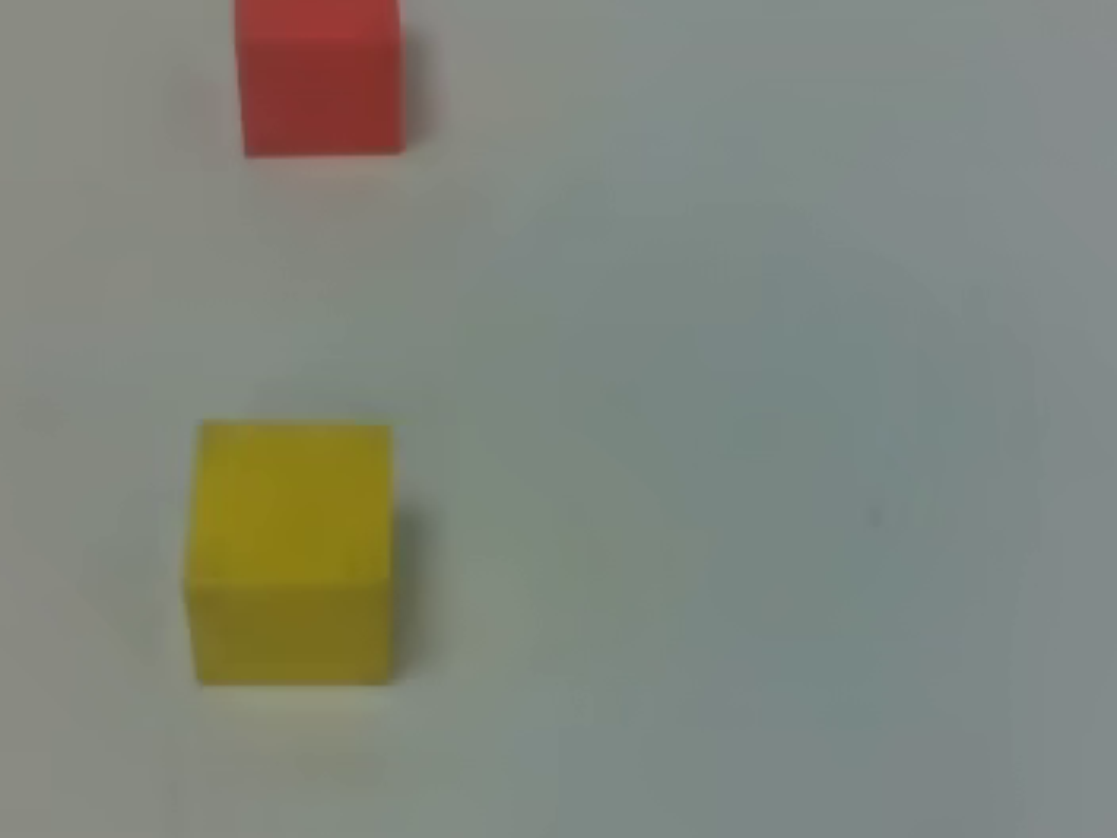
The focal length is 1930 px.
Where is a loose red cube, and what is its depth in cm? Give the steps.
Position in the image: (318, 39)
Edge pixels: (236, 44), (404, 44)
Span in the image = 404 - 236 = 168 px
Physical span ≈ 4.1 cm
Depth = focal length × physical span / span in the image = 1930 × 4.1 / 168 = 47.1 cm
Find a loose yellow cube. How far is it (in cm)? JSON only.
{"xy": [293, 550], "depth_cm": 38.3}
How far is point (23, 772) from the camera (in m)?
0.39
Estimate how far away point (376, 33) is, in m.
0.48
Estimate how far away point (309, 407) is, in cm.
45.4
